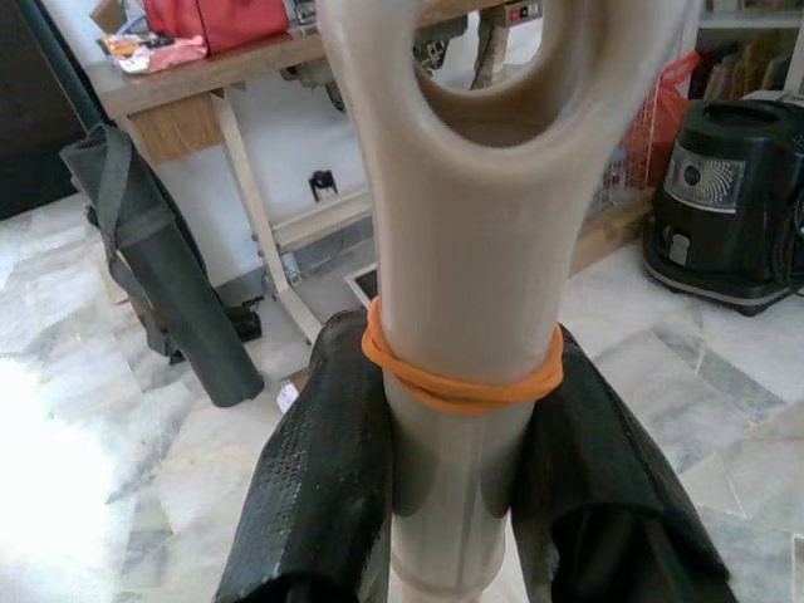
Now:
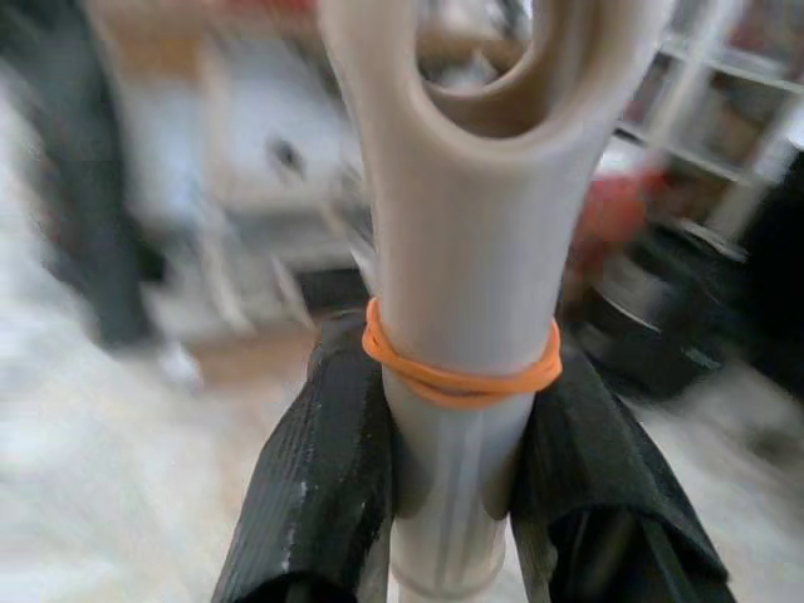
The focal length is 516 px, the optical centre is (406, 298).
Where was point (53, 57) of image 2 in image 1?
[92, 157]
